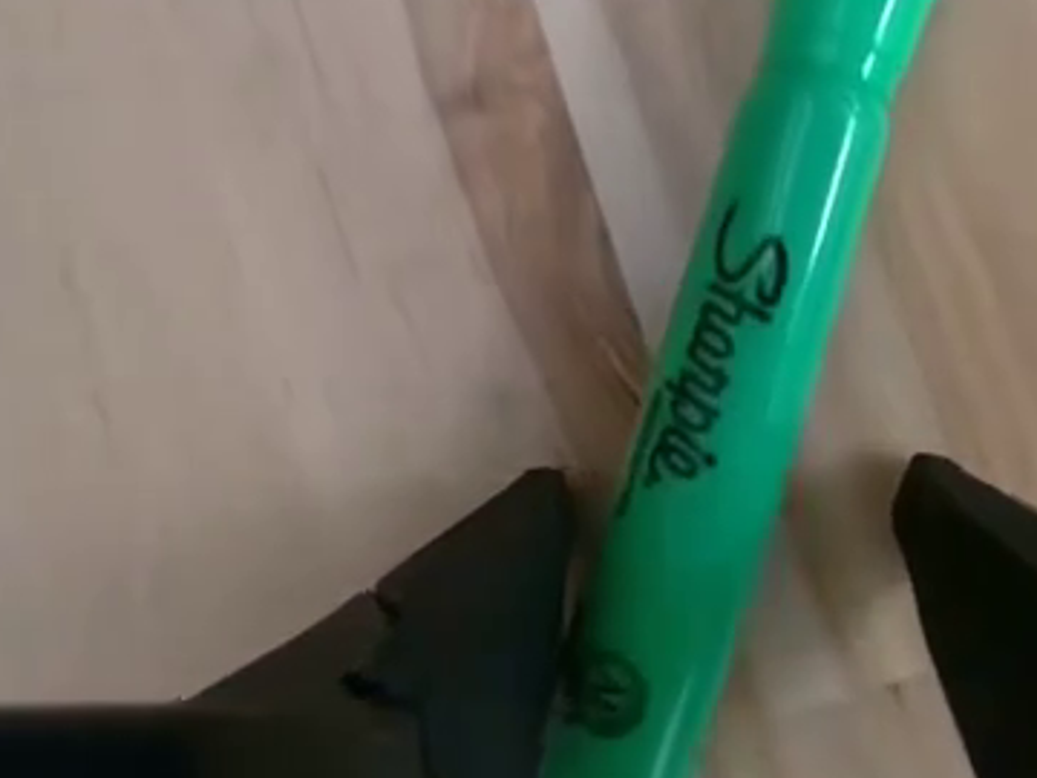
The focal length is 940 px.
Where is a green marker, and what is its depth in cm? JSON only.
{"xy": [672, 589], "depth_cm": 9.3}
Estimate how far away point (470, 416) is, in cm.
11.0
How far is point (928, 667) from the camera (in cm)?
10.9
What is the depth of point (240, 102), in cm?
11.0
